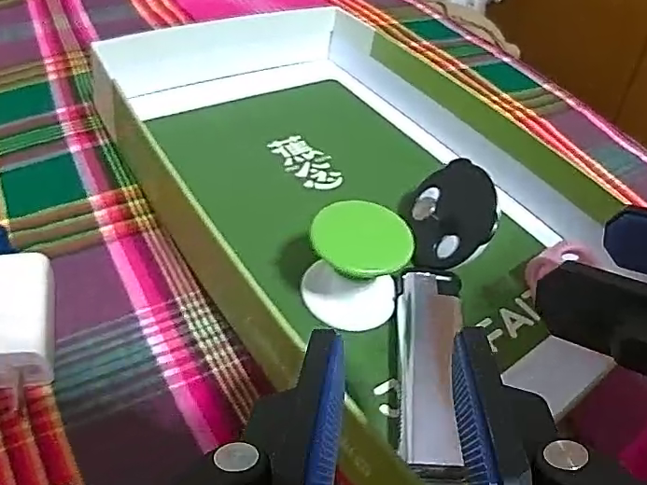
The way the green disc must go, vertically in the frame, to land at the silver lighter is down.
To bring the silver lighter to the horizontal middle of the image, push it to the left.
